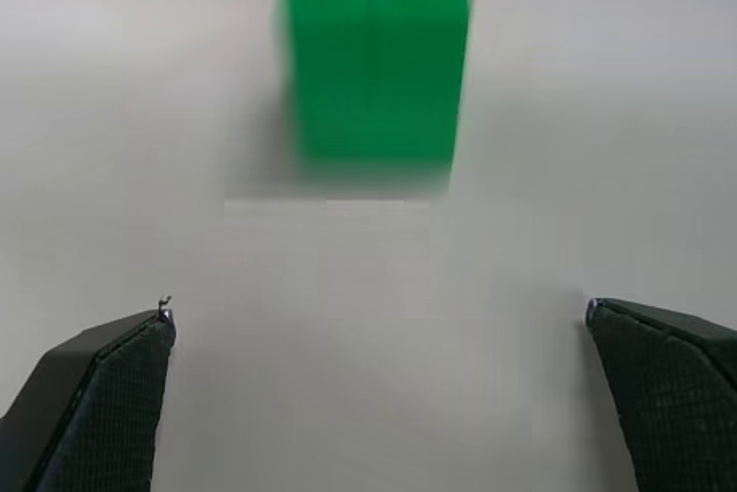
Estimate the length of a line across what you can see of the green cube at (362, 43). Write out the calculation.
Actual span ~ 3.0 cm
Opposite edges: (287, 43), (465, 43)
Apparent span = 465 - 287 = 178 px
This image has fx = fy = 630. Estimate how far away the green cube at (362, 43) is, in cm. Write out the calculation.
Depth = focal length * actual span / apparent span = 630 * 3.0 / 178 = 10.6 cm
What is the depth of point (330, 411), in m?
0.096
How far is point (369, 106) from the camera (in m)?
0.115
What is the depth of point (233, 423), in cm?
9.6
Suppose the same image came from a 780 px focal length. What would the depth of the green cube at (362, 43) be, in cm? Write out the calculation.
Depth = focal length * actual span / apparent span = 780 * 3.0 / 178 = 13.1 cm
